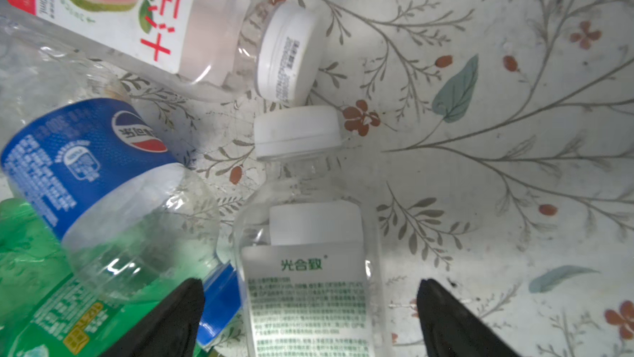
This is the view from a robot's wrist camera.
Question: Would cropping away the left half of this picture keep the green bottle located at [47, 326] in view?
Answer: No.

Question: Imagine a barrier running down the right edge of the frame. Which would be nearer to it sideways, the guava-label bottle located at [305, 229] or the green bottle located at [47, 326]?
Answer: The guava-label bottle.

